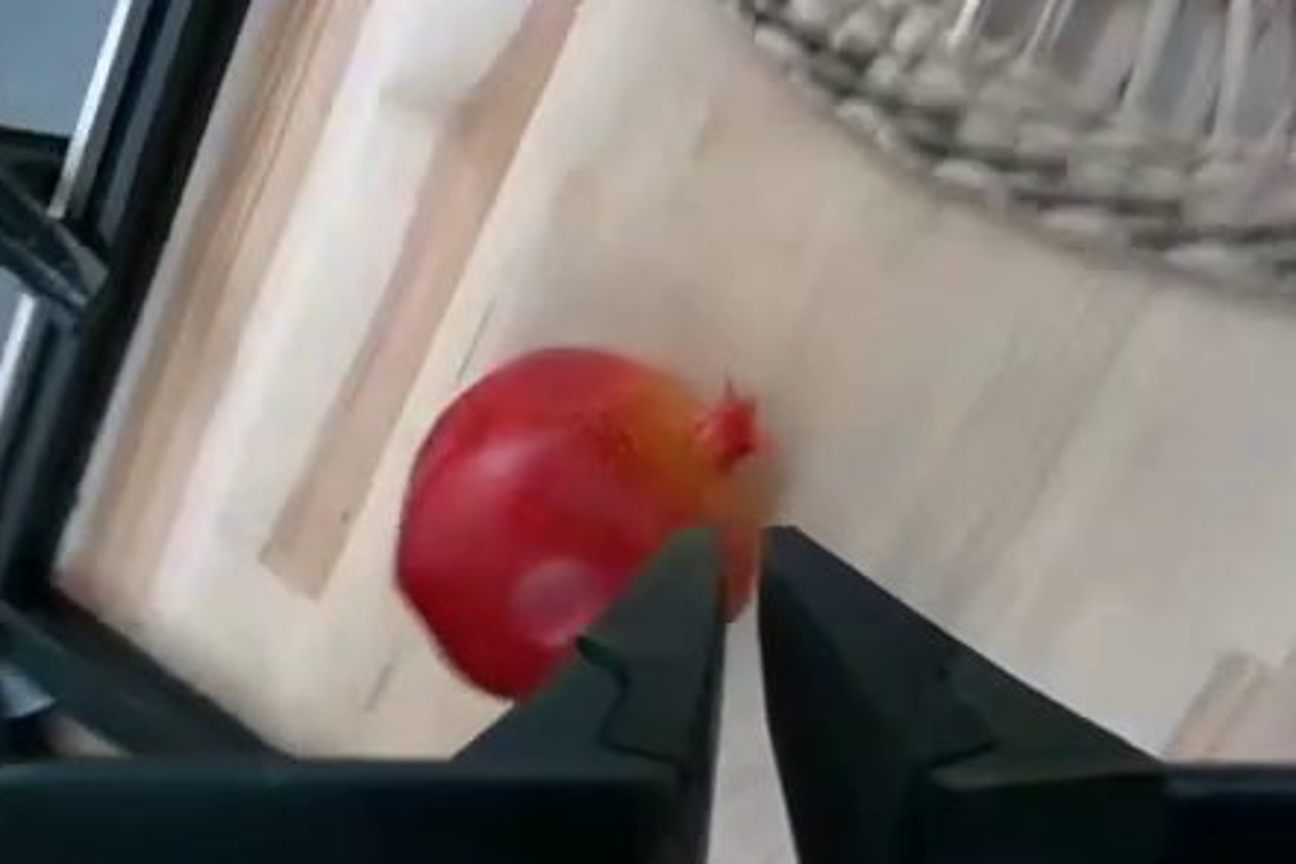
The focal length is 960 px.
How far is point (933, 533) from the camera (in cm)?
23.3
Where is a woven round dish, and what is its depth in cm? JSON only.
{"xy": [1132, 74], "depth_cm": 20.5}
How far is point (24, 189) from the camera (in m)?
0.275
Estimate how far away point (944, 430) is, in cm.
22.9
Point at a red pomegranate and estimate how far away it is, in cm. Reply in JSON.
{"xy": [559, 509], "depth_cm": 19.4}
